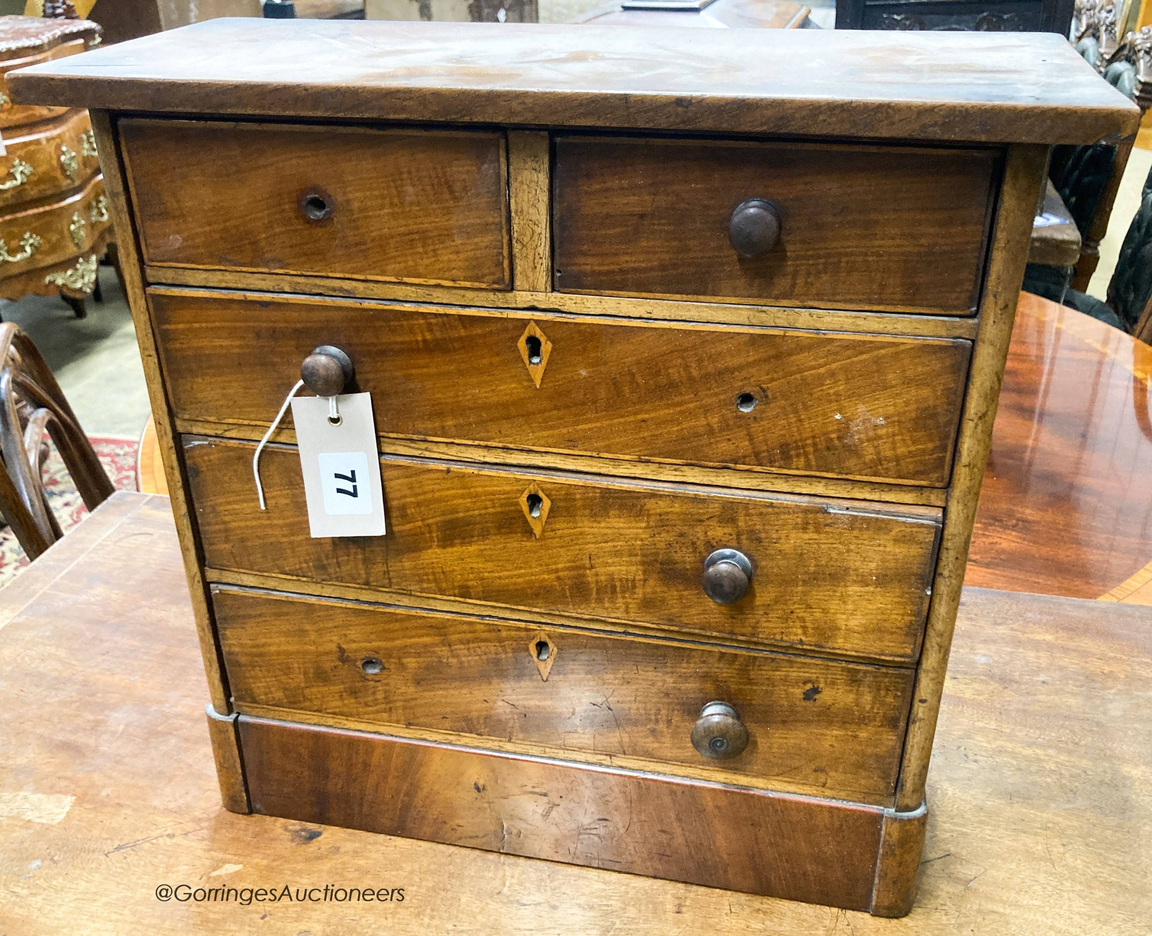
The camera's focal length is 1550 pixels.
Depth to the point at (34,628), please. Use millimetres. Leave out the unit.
1006
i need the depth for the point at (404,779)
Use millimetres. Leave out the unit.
845
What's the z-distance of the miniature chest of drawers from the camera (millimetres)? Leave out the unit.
733
